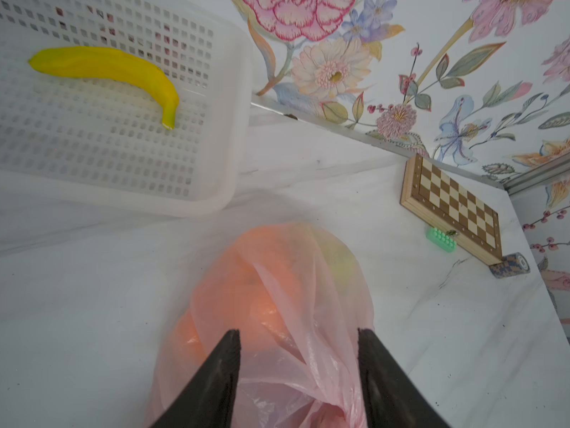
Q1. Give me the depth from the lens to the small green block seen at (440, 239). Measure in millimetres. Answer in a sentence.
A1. In this image, the depth of the small green block seen at (440, 239) is roughly 439 mm.

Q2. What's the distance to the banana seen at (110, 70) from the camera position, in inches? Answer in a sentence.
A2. The z-distance from the camera to the banana seen at (110, 70) is 12 in.

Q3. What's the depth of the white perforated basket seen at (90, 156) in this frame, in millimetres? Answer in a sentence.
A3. From the lens, the white perforated basket seen at (90, 156) is about 290 mm away.

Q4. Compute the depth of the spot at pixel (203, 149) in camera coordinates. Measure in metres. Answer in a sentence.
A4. The estimated depth of the spot at pixel (203, 149) from the camera is 0.35 m.

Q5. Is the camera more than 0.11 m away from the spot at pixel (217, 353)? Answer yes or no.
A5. no

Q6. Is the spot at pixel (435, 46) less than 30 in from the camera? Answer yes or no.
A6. yes

